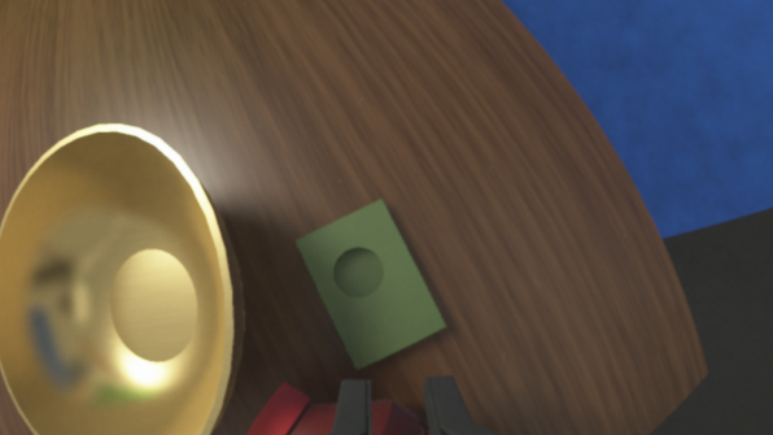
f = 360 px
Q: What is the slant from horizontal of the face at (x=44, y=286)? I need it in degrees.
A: 61
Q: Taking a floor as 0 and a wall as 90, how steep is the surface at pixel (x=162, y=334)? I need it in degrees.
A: 0
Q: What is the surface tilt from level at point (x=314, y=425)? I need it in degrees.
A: 55
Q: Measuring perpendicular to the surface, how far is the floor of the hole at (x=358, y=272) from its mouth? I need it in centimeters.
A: 0.6
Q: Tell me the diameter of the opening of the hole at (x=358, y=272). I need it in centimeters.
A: 2.4
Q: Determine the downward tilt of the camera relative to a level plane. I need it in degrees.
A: 78
